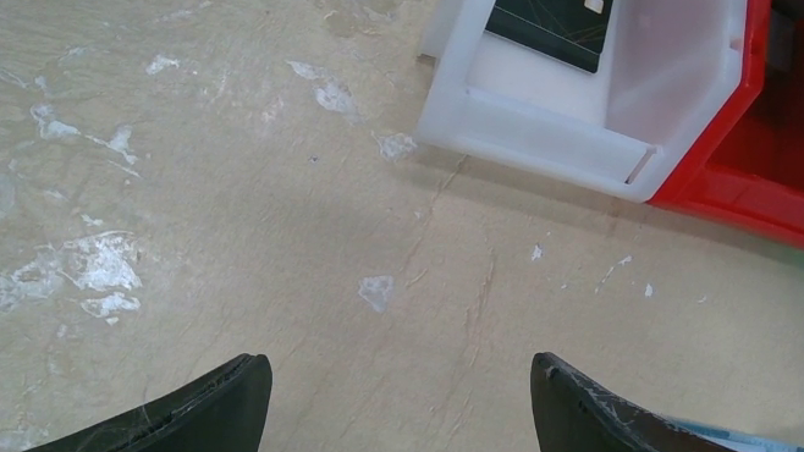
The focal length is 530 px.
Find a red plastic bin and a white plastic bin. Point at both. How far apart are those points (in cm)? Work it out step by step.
Red plastic bin: pixel (800, 159), depth ~ 29.4 cm
White plastic bin: pixel (599, 128), depth ~ 22.9 cm
Difference across the image ~ 13.6 cm
Depth difference = 29.4 - 22.9 = 6.5 cm
Total distance = sqrt(difference across the image**2 + depth difference**2) = sqrt(13.6**2 + 6.5**2) = 15.1 cm
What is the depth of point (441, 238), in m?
0.253
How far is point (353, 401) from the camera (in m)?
0.234
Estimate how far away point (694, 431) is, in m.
0.288
